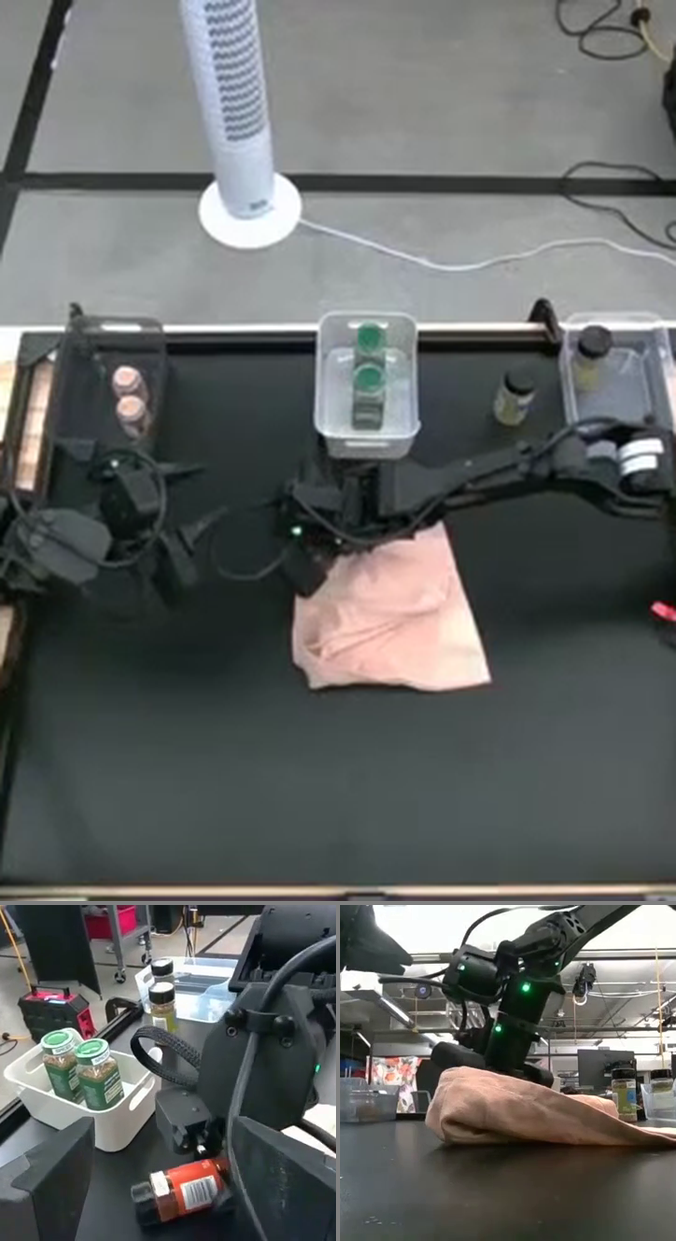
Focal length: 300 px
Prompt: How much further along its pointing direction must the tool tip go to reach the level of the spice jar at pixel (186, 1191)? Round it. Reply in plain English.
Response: The fingertips would draw level with the spice jar at pixel (186, 1191) after a forward move of 13 cm.

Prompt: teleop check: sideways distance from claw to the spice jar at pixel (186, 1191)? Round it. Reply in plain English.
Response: The arm's lateral step to align the jaws with the spice jar at pixel (186, 1191) is 3 cm right.

